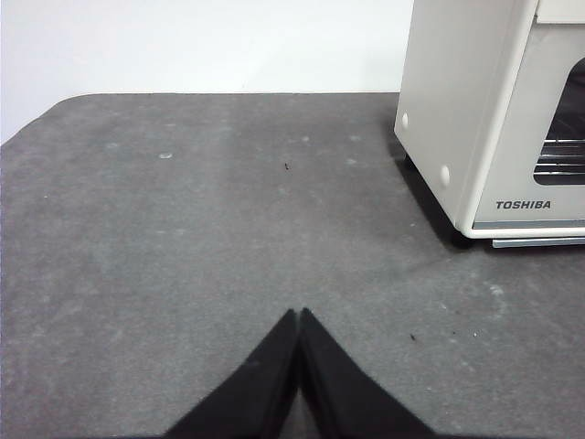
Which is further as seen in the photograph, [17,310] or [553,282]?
[553,282]

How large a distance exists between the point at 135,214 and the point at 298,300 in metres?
0.186

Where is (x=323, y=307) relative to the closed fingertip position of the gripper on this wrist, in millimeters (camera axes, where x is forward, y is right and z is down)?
(166, 15, 32)

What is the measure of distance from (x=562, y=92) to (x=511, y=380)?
0.581ft

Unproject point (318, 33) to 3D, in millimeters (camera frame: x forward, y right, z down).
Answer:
(652, 30, -292)

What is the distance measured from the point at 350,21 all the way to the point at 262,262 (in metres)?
0.479

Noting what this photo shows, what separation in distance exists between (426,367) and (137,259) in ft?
0.745

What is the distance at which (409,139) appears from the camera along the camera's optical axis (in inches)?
16.91

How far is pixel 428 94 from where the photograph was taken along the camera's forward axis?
37.2 centimetres

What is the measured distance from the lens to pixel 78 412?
8.75 inches

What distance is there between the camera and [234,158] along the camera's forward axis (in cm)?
48.7

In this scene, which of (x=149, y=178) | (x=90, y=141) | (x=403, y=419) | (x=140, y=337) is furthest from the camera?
(x=90, y=141)

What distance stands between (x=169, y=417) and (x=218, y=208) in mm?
210

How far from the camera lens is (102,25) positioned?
62.1cm

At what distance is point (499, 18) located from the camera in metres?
0.251

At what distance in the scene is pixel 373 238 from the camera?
0.359 metres

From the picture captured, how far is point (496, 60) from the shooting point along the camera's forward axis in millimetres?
256

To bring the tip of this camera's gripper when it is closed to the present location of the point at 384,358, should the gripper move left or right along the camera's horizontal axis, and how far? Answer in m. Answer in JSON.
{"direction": "right", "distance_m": 0.051}

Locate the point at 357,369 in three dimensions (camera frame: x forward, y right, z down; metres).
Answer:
(0.083, 0.012, 0.030)

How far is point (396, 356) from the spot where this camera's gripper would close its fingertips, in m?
0.156

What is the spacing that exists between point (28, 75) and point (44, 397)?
1.970 feet

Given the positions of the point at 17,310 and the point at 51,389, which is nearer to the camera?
the point at 51,389

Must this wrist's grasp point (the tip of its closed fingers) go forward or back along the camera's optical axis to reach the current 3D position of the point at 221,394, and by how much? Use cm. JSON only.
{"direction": "back", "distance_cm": 4.4}

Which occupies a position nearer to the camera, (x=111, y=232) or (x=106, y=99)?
(x=111, y=232)

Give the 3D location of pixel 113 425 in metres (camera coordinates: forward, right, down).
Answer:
(0.217, -0.096, 0.107)

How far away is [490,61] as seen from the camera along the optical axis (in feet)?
0.864

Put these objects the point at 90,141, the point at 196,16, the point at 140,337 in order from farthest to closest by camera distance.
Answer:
the point at 196,16, the point at 90,141, the point at 140,337
